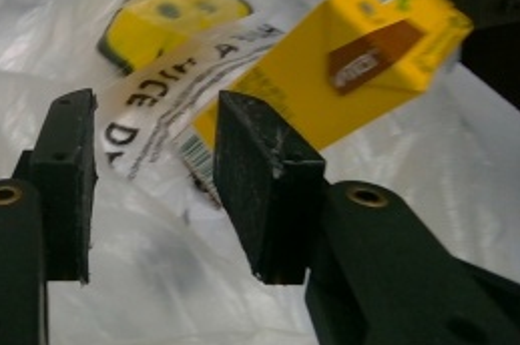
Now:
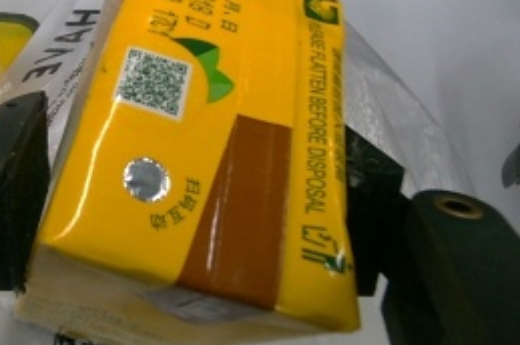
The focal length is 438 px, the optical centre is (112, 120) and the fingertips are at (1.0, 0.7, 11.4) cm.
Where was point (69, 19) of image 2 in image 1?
[262, 26]
